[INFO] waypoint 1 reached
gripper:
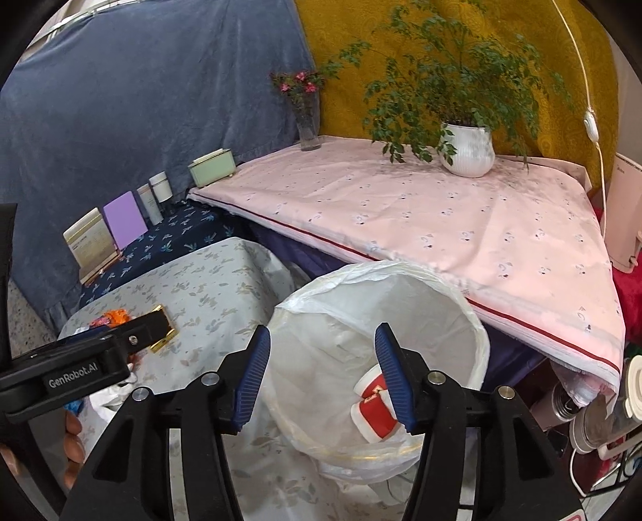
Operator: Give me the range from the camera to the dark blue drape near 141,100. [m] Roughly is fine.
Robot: 0.64 m
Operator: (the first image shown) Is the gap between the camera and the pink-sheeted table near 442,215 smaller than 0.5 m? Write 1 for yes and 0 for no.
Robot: 1
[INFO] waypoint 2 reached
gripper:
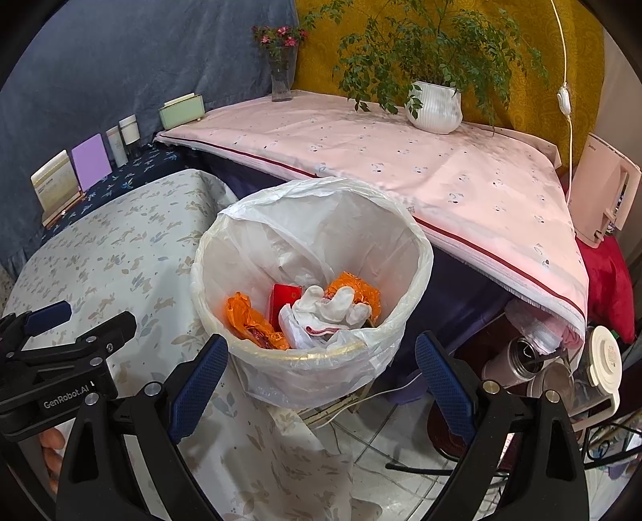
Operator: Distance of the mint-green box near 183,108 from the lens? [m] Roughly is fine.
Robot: 0.71 m
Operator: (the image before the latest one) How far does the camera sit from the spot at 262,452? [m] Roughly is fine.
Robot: 0.18 m
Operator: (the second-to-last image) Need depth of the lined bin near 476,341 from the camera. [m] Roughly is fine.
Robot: 0.21 m
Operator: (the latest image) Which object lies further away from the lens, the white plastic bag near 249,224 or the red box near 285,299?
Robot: the red box
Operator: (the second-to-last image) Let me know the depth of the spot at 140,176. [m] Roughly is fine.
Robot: 0.82 m
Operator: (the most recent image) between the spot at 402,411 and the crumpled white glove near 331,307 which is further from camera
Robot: the spot at 402,411
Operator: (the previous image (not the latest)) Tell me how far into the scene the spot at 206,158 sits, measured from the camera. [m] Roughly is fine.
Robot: 0.84 m
